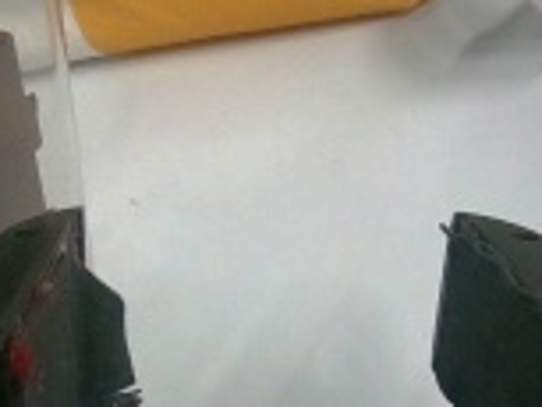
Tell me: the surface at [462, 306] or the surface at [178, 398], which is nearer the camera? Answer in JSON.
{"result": "surface at [462, 306]"}
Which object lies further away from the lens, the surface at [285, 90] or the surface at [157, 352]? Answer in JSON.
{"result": "surface at [285, 90]"}
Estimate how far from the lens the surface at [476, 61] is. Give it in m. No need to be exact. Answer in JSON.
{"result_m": 0.20}
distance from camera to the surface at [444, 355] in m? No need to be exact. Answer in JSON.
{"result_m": 0.10}
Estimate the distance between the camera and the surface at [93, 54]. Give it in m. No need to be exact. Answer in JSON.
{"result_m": 0.18}
